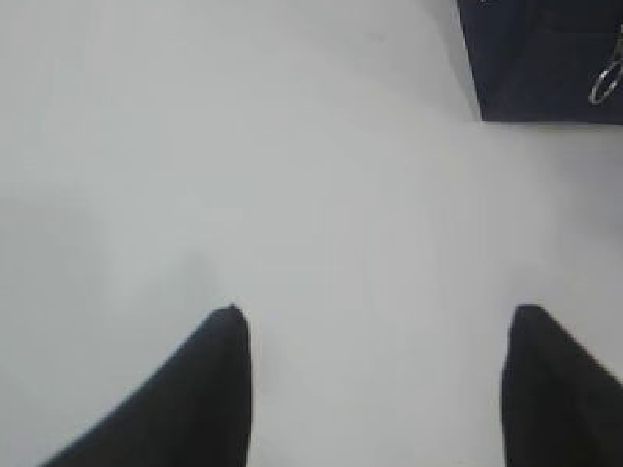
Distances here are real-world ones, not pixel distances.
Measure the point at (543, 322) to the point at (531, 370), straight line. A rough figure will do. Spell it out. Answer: one centimetre
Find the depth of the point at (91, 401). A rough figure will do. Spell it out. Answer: thirty-eight centimetres
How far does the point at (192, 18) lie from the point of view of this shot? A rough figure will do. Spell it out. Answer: fifty-two centimetres
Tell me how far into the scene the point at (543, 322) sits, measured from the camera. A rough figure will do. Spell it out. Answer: eleven centimetres
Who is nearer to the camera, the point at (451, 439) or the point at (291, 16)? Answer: the point at (451, 439)
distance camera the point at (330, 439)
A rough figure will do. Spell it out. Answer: thirty-six centimetres
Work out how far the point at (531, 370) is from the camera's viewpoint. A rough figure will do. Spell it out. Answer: ten centimetres
